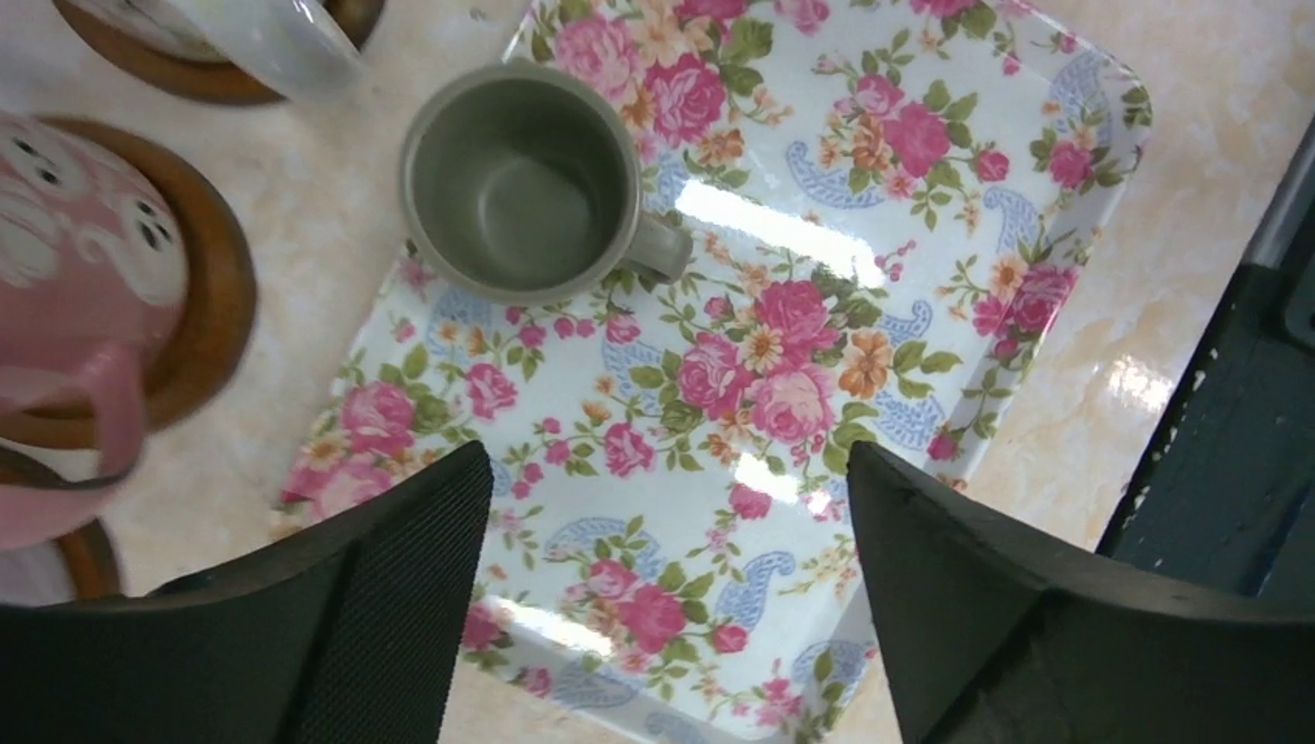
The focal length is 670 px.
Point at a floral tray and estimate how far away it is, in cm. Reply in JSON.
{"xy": [887, 143], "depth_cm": 24.6}
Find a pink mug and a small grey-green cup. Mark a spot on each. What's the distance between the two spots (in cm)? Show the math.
Pink mug: pixel (93, 259), depth ≈ 17.4 cm
Small grey-green cup: pixel (528, 223), depth ≈ 22.8 cm
Gap across the image ≈ 10.5 cm
Depth gap = 22.8 − 17.4 = 5.4 cm
Total distance = √(gap across the image² + depth gap²) = √(10.5² + 5.4²) = 11.8 cm
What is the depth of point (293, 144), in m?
0.23
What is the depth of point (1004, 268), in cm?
25.3
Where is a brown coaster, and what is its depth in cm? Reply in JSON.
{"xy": [216, 84], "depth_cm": 21.7}
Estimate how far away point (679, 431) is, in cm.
24.5
